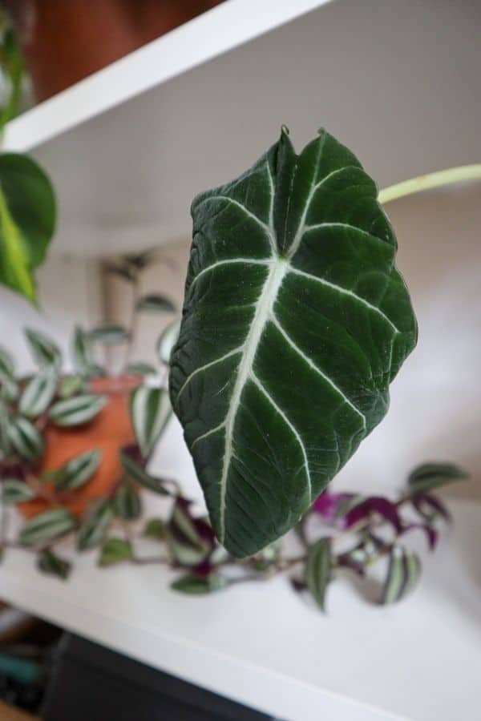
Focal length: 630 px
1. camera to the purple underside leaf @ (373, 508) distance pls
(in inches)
approx. 16.5 inches
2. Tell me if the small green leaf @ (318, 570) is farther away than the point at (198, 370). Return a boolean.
true
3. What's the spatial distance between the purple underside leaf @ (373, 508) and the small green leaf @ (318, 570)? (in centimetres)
approx. 5.5 centimetres
